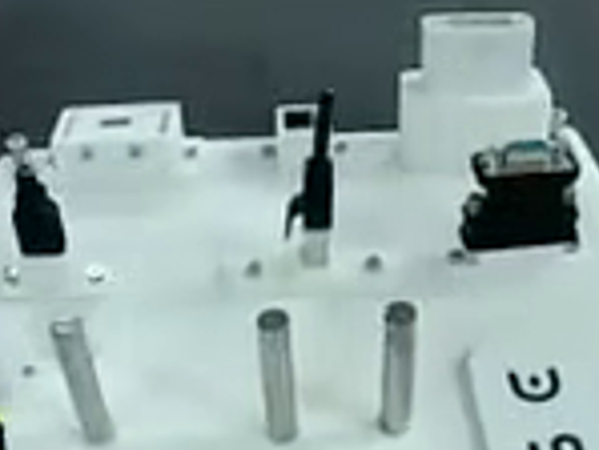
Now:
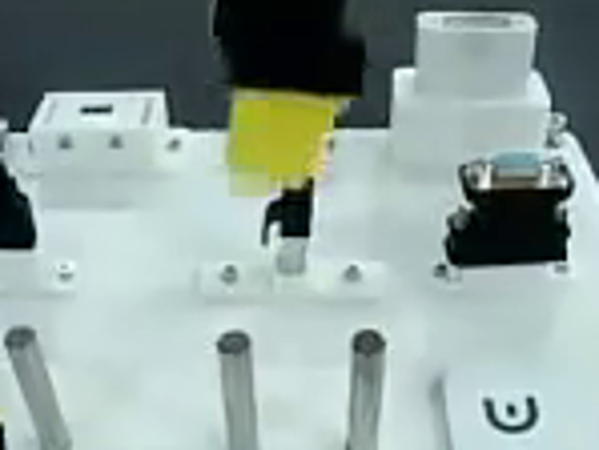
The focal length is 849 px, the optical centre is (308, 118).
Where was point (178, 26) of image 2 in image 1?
[189, 42]
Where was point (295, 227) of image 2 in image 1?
[317, 220]
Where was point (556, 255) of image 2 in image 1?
[566, 236]
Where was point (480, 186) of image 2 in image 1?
[491, 173]
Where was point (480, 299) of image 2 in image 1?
[497, 280]
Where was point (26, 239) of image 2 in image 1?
[56, 244]
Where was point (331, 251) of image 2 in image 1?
[352, 242]
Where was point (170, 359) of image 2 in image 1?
[204, 350]
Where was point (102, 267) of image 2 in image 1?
[130, 268]
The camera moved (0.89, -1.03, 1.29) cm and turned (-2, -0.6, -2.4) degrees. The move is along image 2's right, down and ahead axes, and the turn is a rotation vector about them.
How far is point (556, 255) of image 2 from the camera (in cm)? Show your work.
Same point in image 1: (566, 236)
Lens distortion: too large to triangulate
Depth by eye ≈ 26.3 cm
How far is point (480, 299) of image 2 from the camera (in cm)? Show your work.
Same point in image 1: (497, 280)
Lens distortion: too large to triangulate
Depth by eye ≈ 26.4 cm
